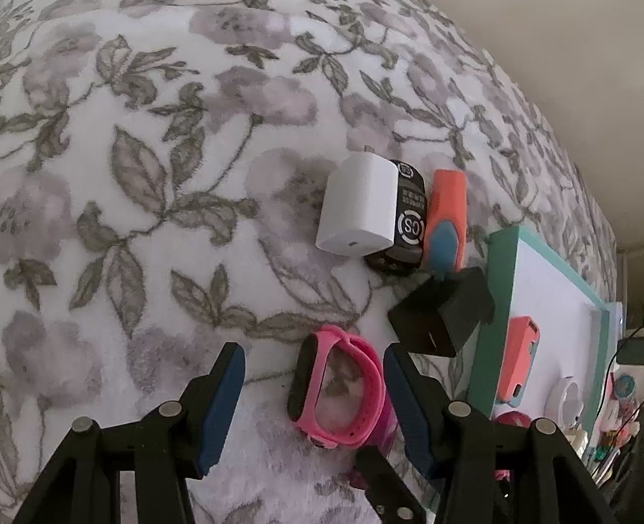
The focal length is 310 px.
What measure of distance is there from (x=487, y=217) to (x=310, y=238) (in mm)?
160

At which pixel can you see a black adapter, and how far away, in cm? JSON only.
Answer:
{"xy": [440, 318], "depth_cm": 14.2}

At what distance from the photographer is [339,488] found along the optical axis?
5.78 inches

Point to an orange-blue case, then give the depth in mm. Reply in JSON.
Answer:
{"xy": [447, 222], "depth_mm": 152}

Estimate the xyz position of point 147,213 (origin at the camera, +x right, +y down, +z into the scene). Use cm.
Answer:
(-8.6, -2.5, 13.5)

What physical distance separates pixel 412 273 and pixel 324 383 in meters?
0.09

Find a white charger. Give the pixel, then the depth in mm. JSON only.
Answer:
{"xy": [359, 207], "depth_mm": 135}

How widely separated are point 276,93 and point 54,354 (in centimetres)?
19.5

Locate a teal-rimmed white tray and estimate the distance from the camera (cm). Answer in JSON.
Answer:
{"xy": [490, 328], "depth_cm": 19.4}

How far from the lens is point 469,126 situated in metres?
0.24

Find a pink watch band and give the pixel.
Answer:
(339,391)

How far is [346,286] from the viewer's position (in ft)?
0.56

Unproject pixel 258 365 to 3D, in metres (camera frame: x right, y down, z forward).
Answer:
(-0.031, 0.051, 0.144)

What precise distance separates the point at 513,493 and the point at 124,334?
162mm

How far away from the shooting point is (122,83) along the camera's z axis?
0.445 feet

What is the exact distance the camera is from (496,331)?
187 millimetres

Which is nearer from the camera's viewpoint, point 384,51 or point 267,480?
point 267,480

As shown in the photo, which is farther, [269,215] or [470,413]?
[269,215]

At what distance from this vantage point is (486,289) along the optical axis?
0.17 meters

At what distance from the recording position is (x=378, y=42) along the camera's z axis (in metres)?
0.22

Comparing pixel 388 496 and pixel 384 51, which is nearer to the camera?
pixel 388 496

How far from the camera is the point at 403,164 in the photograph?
0.18 meters
